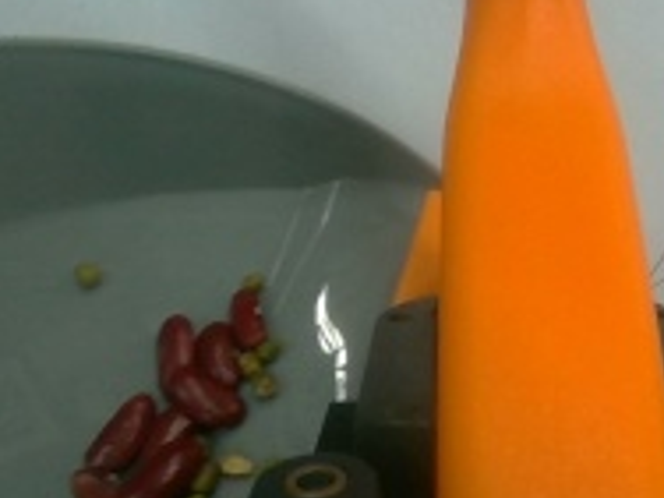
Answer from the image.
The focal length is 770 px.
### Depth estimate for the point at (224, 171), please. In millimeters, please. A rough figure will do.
176 millimetres

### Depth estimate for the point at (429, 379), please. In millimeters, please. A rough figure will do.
86 millimetres

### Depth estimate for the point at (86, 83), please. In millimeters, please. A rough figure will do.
167 millimetres

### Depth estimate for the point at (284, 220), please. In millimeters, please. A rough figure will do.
172 millimetres

